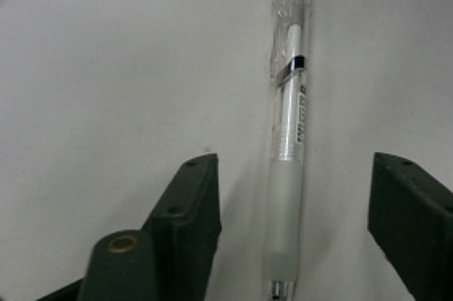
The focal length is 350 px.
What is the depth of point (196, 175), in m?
0.08
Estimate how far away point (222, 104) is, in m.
0.14
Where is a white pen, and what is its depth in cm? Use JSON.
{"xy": [288, 5], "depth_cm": 14.4}
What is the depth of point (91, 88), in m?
0.14
